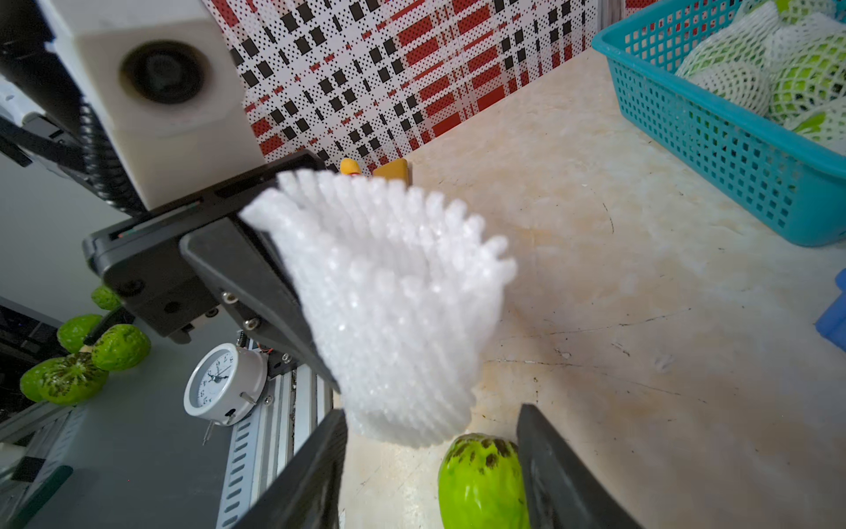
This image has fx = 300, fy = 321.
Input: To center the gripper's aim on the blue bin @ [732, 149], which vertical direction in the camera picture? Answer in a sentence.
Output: For the jaws to point directly at the blue bin @ [732, 149], the camera frame direction is up.
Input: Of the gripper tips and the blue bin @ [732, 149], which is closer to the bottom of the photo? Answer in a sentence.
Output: The gripper tips are nearer the bottom of the photo than the blue bin @ [732, 149].
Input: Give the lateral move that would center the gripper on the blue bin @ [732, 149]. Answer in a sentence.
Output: To be in line with the blue bin @ [732, 149], the fingertips should slide 27.6 cm right.
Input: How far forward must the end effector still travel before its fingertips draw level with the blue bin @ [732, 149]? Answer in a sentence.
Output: The gripper's remaining advance to be level with the blue bin @ [732, 149] is 22.0 cm.
